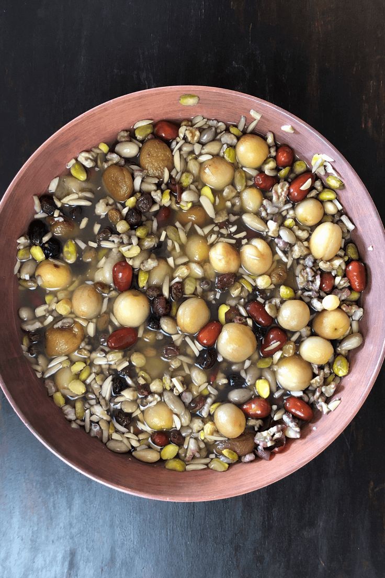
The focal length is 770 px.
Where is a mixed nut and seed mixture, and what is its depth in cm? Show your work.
Location: (191, 292)
Opposite edges: (188, 118), (194, 468)
Size in the image = √((194 − 188)² + (468 − 118)²) = 350 px
True size ≈ 29.5 cm
Distance = focal length × true size / size in the image = 770 × 29.5 / 350 = 64.9 cm
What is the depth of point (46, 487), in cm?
67.7
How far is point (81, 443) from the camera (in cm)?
63.6
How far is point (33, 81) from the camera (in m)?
0.69
